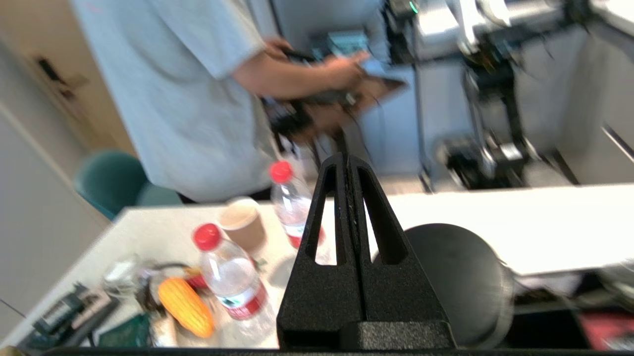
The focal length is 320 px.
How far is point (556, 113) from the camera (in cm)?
158.0
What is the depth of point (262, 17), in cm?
160.0
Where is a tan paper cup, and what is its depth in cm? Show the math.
Pixel: (241, 230)
Edges: (227, 204), (265, 243)
Size in pixels = sqrt((265 - 227)^2 + (243 - 204)^2) = 54 px
Physical size: about 10.5 cm
Distance = focal length * physical size / size in pixels = 320 * 10.5 / 54 = 62.2 cm
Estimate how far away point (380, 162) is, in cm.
200.0
